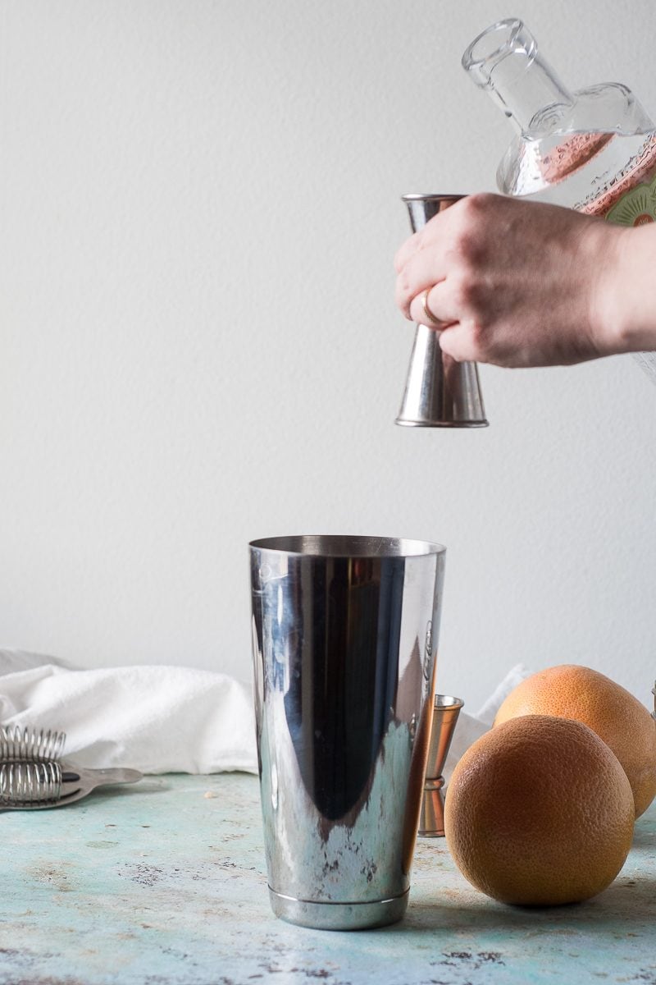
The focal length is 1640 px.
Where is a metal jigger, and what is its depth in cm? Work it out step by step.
Location: (428, 360)
Edges: (424, 195), (444, 425)
Span in the image = √((444 - 424)² + (425 - 195)²) = 231 px
Physical span ≈ 10.8 cm
Depth = focal length × physical span / span in the image = 1640 × 10.8 / 231 = 76.7 cm
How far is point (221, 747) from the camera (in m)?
1.036
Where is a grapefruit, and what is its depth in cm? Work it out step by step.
Location: (539, 812)
Edges: (519, 717), (558, 902)
Span in the image = √((558 - 519)² + (902 - 717)²) = 189 px
Physical span ≈ 8.8 cm
Depth = focal length × physical span / span in the image = 1640 × 8.8 / 189 = 76.4 cm
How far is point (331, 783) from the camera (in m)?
0.736
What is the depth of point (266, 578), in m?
0.741
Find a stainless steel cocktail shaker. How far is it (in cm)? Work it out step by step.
Location: (344, 719)
Edges: (339, 926), (347, 538)
Span in the image = √((347 - 339)² + (926 - 538)²) = 388 px
Physical span ≈ 17.4 cm
Depth = focal length × physical span / span in the image = 1640 × 17.4 / 388 = 73.5 cm
